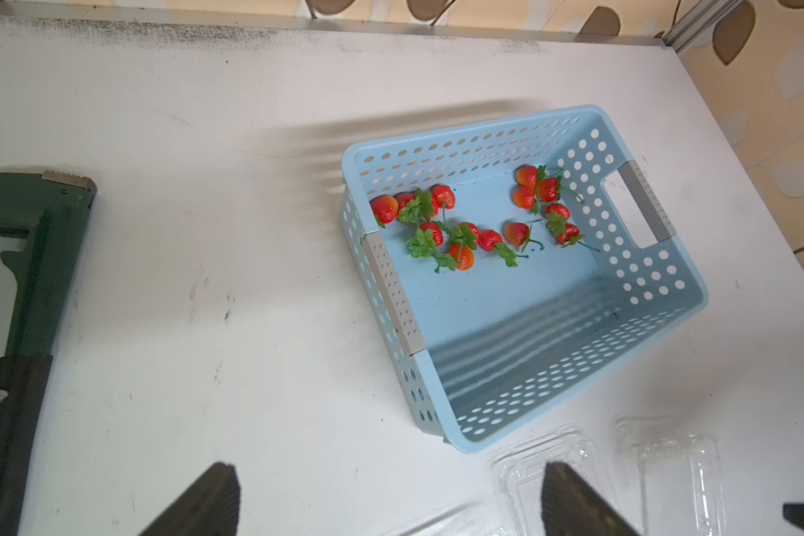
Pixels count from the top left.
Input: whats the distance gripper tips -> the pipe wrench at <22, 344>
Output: It's 26.3 cm.
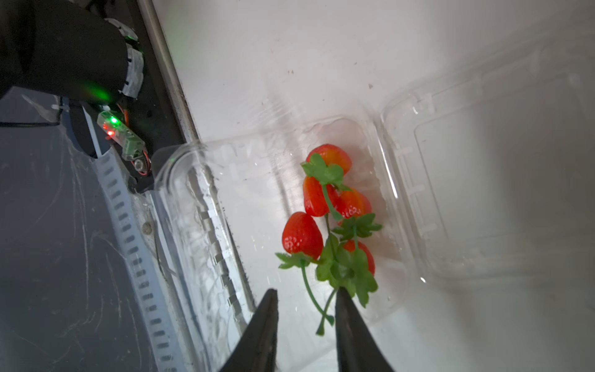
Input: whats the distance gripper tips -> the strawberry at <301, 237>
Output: It's 2.9 cm.
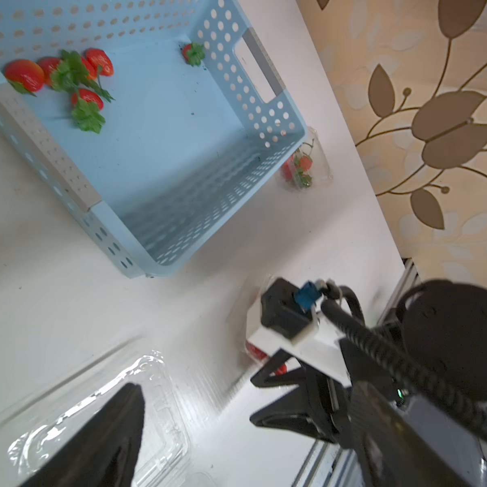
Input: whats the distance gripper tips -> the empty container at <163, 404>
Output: It's 19.3 cm.
